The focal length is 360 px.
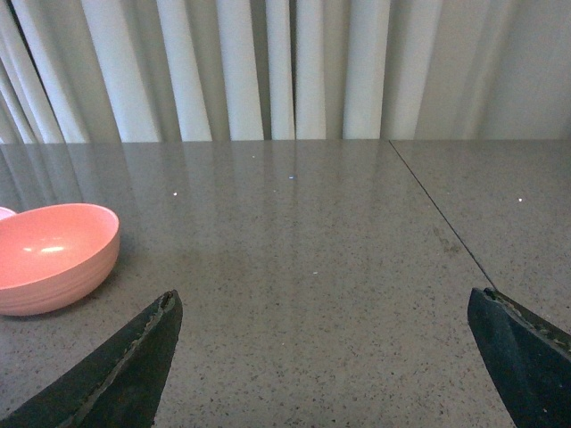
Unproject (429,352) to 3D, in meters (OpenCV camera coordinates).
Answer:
(0.113, 0.106, 0.278)

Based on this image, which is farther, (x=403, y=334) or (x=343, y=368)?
(x=403, y=334)

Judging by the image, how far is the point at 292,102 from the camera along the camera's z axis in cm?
70.2

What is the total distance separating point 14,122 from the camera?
0.71 meters

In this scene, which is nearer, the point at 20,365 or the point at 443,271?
the point at 20,365

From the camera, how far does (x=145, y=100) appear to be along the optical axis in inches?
26.89

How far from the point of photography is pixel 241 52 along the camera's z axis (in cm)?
64.2

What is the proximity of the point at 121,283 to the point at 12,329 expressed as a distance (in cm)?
9.2

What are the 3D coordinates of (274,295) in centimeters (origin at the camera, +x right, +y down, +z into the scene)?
(-1.1, 7.3, 33.6)

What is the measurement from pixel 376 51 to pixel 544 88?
34.8 cm

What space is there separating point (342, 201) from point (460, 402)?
0.30 metres

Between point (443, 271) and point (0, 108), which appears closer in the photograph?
point (443, 271)

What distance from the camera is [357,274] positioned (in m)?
0.36

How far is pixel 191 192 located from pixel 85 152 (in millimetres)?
299

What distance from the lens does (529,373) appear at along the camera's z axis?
0.257ft

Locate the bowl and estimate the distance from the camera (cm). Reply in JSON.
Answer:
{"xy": [53, 254], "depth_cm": 37.8}

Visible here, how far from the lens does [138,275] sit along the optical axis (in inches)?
14.37

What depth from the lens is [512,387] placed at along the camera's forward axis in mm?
84
